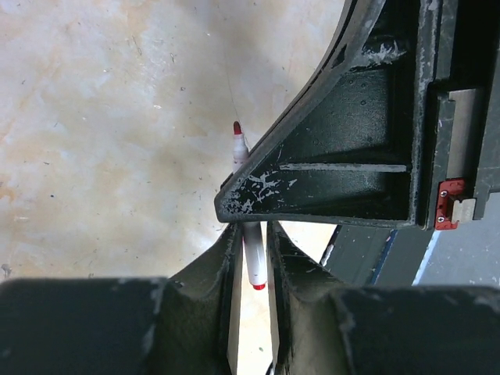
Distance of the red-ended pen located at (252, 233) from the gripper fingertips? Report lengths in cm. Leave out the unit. 0.6
